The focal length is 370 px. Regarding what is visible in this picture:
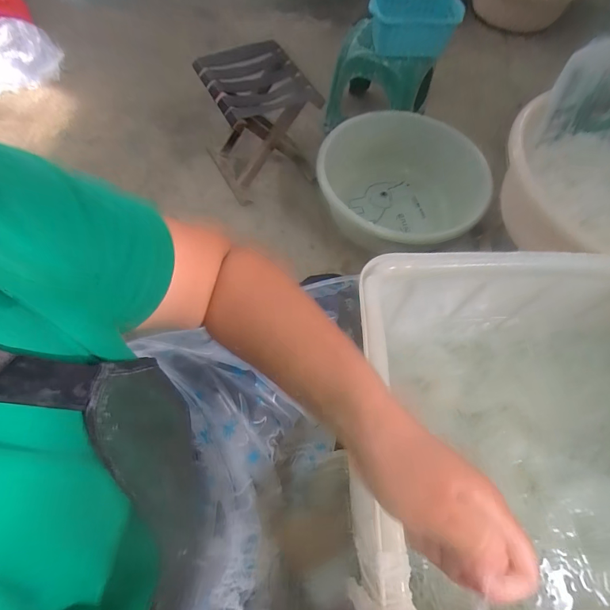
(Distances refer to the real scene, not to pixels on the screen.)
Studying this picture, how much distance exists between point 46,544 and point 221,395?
0.298 m

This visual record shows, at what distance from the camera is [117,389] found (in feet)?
0.714

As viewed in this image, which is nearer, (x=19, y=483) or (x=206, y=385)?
(x=19, y=483)

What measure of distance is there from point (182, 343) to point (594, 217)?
795mm

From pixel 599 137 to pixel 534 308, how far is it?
1.610 feet

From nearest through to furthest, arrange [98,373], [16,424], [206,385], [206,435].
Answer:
[16,424], [98,373], [206,435], [206,385]

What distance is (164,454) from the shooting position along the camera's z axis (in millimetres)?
259

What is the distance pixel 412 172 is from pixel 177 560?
46.02 inches

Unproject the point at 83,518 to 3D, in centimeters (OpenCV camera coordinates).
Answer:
(-11.9, 11.5, 19.8)

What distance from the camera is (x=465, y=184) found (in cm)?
114.1

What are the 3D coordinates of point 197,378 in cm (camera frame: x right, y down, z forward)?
(-14.0, 9.6, 48.2)

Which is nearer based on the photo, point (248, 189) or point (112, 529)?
point (112, 529)

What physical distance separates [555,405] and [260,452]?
0.497m

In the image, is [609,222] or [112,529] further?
[609,222]

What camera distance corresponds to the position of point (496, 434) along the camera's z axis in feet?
1.932

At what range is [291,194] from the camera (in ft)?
3.721

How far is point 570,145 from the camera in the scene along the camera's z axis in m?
0.849

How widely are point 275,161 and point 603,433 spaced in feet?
3.731

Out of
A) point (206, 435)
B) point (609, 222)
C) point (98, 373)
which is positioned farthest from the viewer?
point (609, 222)

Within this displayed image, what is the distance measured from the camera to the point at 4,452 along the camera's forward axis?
16.9cm

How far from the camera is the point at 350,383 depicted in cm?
23.8

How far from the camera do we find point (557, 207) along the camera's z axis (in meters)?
0.709

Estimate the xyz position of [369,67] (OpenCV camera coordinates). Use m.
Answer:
(0.191, -0.701, 1.089)
